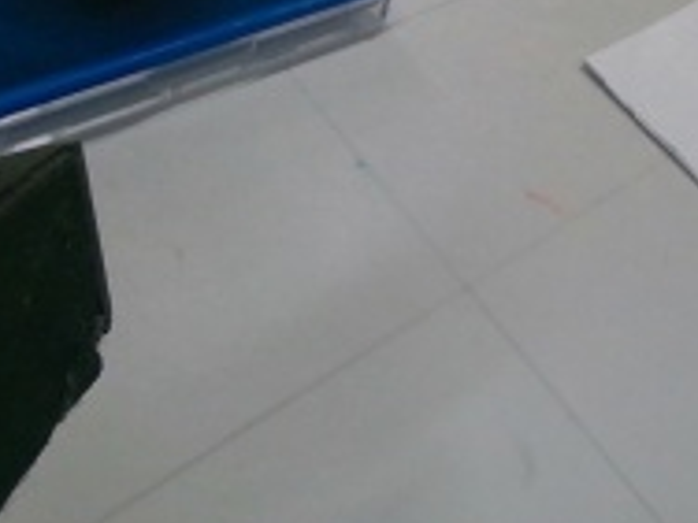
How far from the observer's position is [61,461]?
18.7cm

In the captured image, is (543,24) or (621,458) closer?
(621,458)

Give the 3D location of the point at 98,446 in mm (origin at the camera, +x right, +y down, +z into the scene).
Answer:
(-56, 42, 190)

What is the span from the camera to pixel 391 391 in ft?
0.67

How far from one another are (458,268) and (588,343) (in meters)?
0.04

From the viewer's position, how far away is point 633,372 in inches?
8.51

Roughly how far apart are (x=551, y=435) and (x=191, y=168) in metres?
0.12

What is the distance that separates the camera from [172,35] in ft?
0.77

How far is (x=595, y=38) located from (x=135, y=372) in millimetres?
195

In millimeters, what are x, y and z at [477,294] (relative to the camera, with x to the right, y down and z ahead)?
(36, 9, 223)

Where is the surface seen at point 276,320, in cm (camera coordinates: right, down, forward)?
(-1.8, 1.5, 21.1)

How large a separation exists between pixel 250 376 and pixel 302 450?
23 millimetres

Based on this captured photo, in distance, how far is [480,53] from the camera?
0.27 metres

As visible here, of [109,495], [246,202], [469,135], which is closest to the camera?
[109,495]

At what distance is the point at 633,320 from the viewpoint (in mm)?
224

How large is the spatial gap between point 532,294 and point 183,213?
99mm

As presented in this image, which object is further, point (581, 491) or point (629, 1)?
point (629, 1)

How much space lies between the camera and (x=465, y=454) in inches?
7.83

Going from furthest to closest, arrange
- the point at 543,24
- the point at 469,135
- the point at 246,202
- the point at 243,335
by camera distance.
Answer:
1. the point at 543,24
2. the point at 469,135
3. the point at 246,202
4. the point at 243,335

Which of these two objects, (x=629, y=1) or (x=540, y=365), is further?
(x=629, y=1)

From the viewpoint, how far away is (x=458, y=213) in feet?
0.77

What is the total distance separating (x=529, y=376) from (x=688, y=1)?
0.18 metres

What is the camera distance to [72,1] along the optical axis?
0.24m
